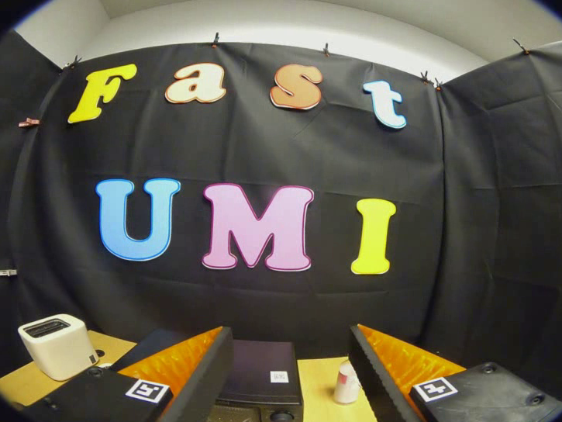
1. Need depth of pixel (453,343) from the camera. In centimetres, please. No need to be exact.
Pixel (453,343) sits 72 cm from the camera.
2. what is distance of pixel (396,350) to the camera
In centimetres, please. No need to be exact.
In camera coordinates, pixel (396,350) has a depth of 10 cm.
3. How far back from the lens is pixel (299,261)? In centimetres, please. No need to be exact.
The depth of pixel (299,261) is 82 cm.
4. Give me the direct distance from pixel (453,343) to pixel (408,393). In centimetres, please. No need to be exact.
The real-world distance between pixel (453,343) and pixel (408,393) is approximately 107 cm.
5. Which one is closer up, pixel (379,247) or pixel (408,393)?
In this photo, of pixel (379,247) and pixel (408,393), the one closer to the camera is pixel (408,393).
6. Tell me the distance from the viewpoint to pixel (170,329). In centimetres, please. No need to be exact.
The scene depth at pixel (170,329) is 75 cm.
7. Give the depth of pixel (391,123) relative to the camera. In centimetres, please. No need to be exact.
From where the picture was taken, pixel (391,123) is about 92 cm away.
